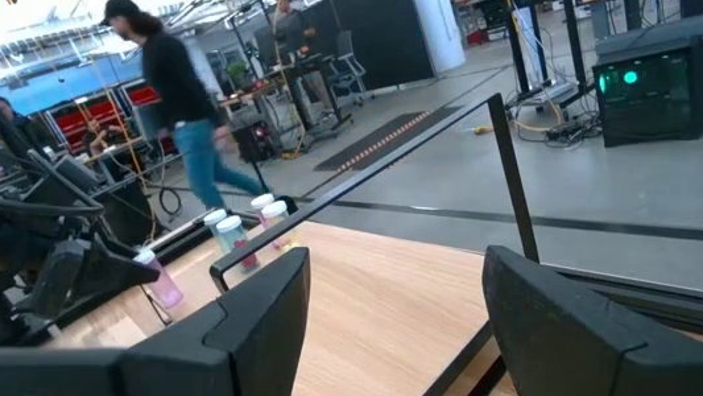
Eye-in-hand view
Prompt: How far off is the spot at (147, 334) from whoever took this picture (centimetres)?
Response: approx. 54.3 cm

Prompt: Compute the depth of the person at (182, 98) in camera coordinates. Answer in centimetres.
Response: approx. 230.1 cm

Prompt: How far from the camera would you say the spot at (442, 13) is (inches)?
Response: approx. 175.9 in

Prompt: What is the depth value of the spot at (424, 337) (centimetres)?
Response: approx. 31.3 cm

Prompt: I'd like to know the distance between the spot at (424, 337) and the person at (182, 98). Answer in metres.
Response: approx. 2.299 m

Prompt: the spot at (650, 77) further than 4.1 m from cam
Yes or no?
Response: no

